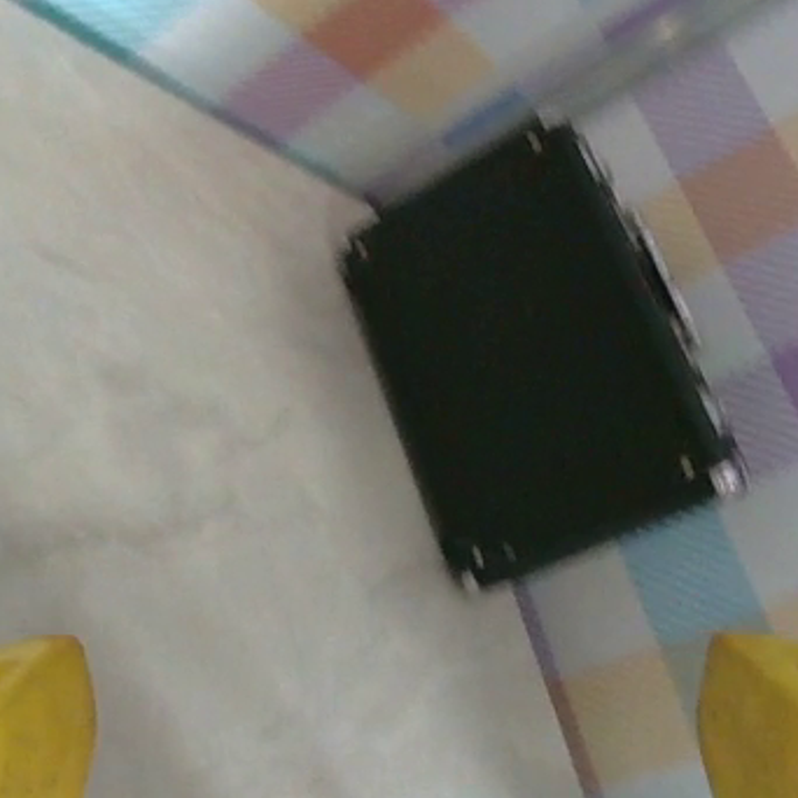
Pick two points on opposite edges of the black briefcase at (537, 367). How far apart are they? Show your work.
Actual size ≈ 29.2 cm
Opposite edges: (455, 169), (609, 539)
Apparent size = sqrt((609 - 455)^2 + (539 - 169)^2) = 401 px
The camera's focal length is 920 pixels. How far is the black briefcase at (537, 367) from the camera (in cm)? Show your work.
Distance from the camera = focal length * actual size / apparent size = 920 * 29.2 / 401 = 67.0 cm
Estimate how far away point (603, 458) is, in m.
0.607
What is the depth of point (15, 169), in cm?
48.2
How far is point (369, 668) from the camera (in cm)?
53.3
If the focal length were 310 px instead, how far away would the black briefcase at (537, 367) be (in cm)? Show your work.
Distance from the camera = focal length * actual size / apparent size = 310 * 29.2 / 401 = 22.6 cm
